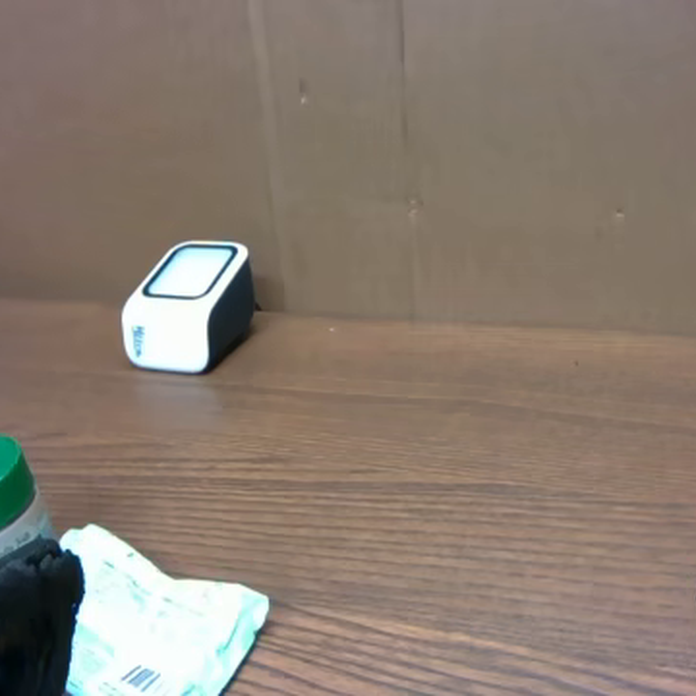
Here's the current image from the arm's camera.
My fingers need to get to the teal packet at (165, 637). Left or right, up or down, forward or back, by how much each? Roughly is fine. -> left: 4 inches, down: 7 inches, forward: 6 inches
